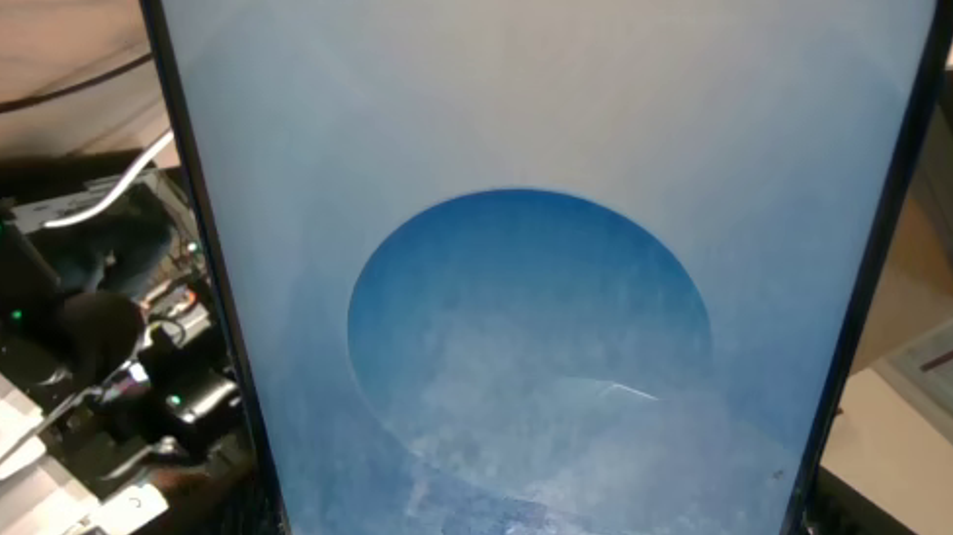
Give me the fingertip distance to the phone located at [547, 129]. Tell me briefly.
It's 57 mm.
